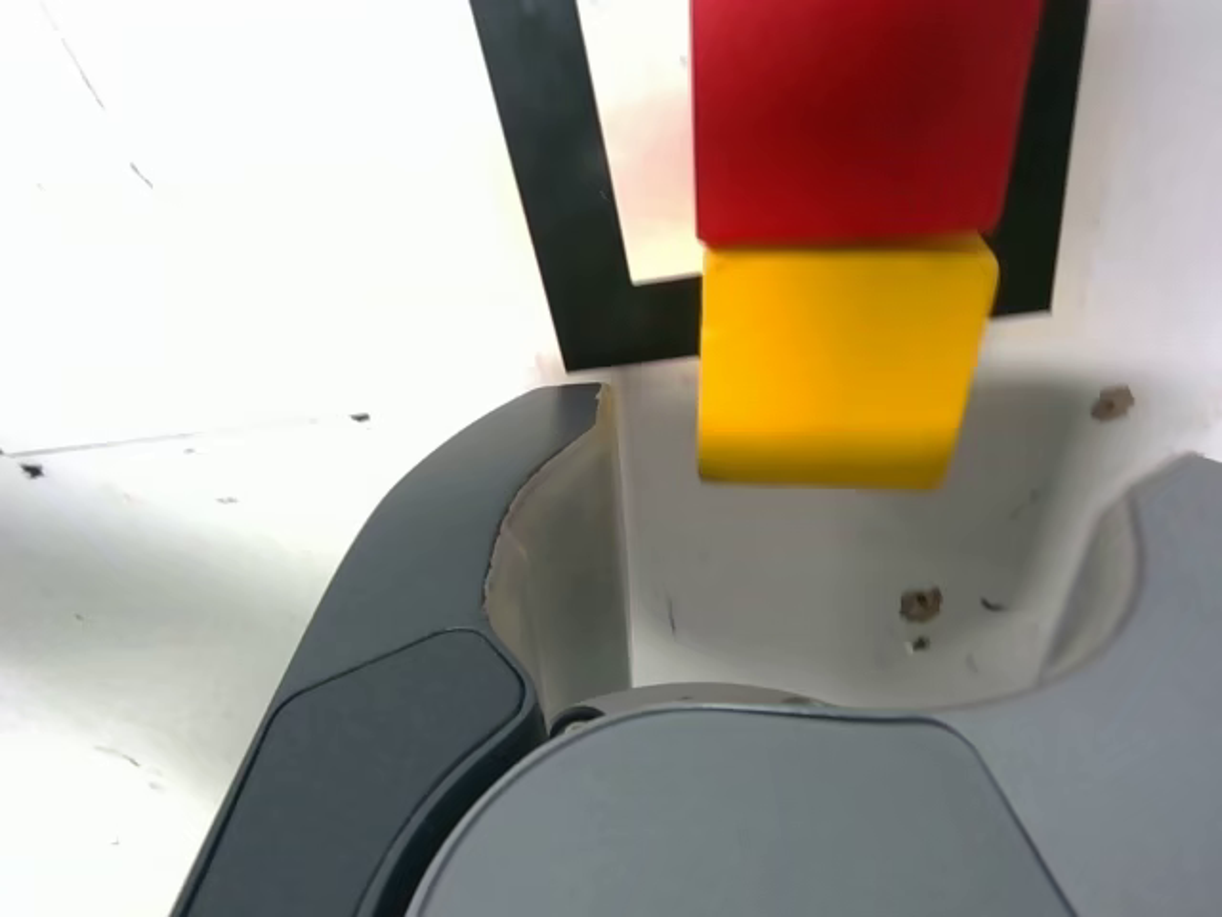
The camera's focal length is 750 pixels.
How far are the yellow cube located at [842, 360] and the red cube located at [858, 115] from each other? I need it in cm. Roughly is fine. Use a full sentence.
distance from the yellow cube located at [842, 360] to the red cube located at [858, 115] is roughly 3 centimetres

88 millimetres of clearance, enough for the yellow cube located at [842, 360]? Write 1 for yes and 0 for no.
1

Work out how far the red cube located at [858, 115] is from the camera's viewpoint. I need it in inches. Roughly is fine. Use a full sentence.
The red cube located at [858, 115] sits 4 inches from the camera.

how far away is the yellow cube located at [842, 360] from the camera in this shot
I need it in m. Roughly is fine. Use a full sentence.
From the lens, the yellow cube located at [842, 360] is about 0.11 metres away.

